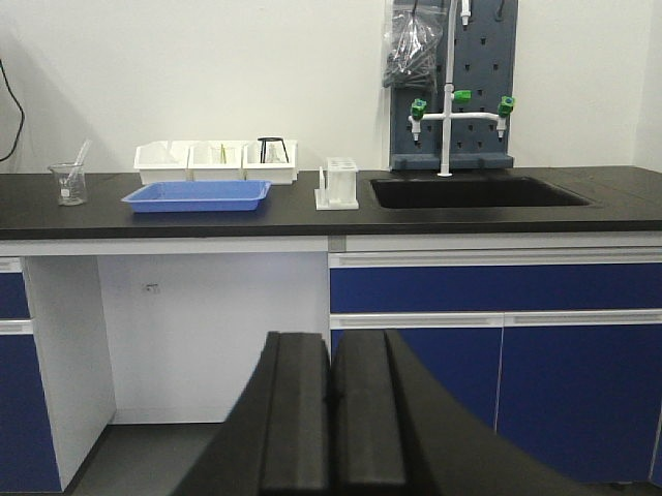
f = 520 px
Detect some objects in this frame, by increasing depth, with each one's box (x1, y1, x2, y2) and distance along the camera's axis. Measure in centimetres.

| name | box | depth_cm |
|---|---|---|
| white plastic holder | [314, 157, 359, 210] | 121.2 |
| glass beaker | [48, 163, 87, 206] | 125.4 |
| blue plastic tray | [122, 180, 271, 213] | 139.4 |
| white plastic bin | [243, 140, 298, 184] | 150.4 |
| black sink | [371, 177, 591, 209] | 157.7 |
| clear plastic bag | [383, 5, 446, 89] | 160.0 |
| white plastic bin | [188, 141, 247, 181] | 160.9 |
| white plastic bin | [134, 141, 197, 184] | 163.4 |
| grey pegboard drying rack | [390, 0, 518, 169] | 164.0 |

